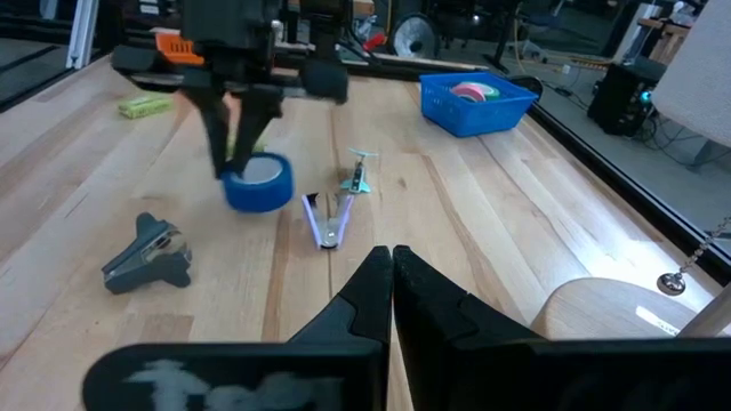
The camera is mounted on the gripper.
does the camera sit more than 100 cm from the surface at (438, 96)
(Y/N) N
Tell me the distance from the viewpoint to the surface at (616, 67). 300.6 cm
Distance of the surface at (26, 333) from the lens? 21.5 cm
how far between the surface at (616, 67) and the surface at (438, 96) 330.1 cm
